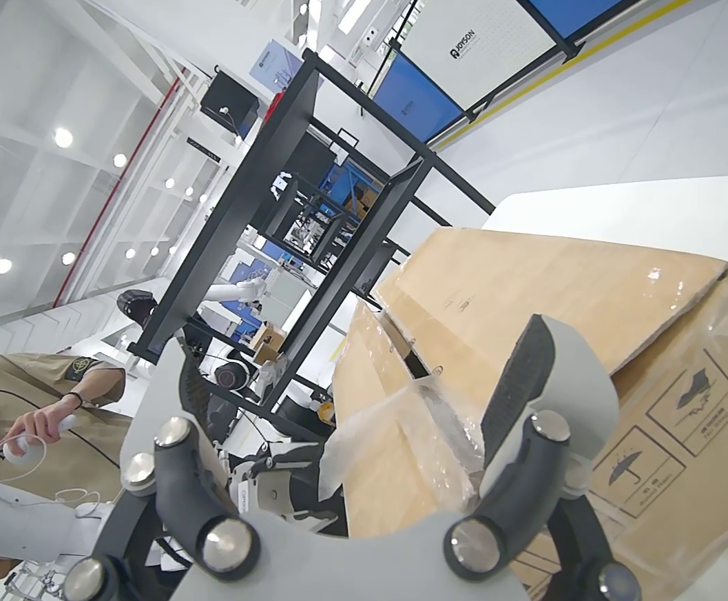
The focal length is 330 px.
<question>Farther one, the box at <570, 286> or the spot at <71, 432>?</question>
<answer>the spot at <71, 432></answer>
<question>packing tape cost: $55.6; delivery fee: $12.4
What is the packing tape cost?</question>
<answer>$55.6</answer>
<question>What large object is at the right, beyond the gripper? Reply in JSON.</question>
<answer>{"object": "cardboard box"}</answer>
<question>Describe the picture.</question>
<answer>A robot gripper reaches towards a taped cardboard box in a bright industrial space, with black metal frames behind it and a person in a tan shirt at the left.</answer>
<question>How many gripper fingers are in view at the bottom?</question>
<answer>Two gripper fingers</answer>
